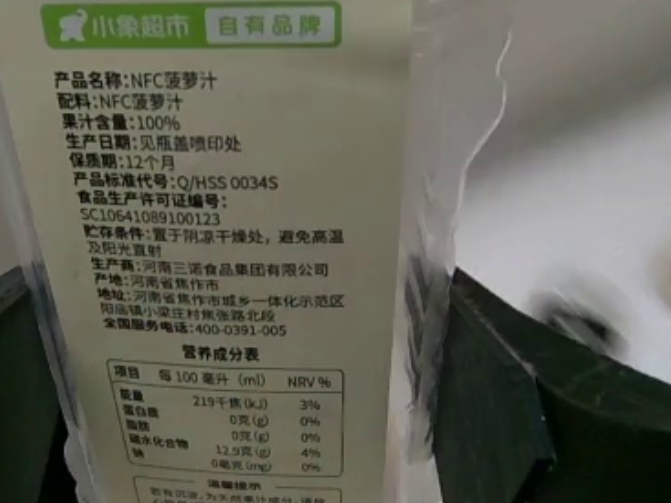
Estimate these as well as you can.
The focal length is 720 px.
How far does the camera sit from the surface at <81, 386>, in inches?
It's 4.8 inches away.
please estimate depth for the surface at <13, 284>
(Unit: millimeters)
Maybe 117 millimeters.
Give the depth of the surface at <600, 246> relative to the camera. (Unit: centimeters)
Close to 62.1 centimeters.
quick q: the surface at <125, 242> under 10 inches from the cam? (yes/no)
yes
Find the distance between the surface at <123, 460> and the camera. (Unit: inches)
It's about 5.2 inches away.
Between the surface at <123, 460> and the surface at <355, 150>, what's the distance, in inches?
The distance is about 2.9 inches.
